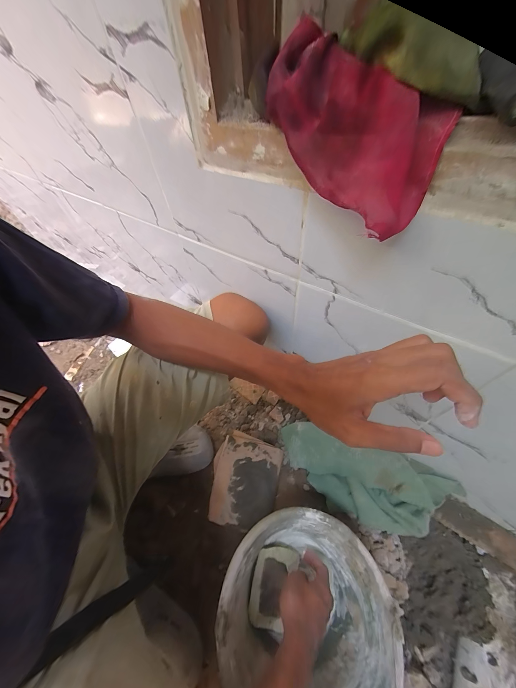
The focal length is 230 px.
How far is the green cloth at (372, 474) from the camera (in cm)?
49.5
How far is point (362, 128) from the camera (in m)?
0.164
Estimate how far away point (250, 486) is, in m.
0.523
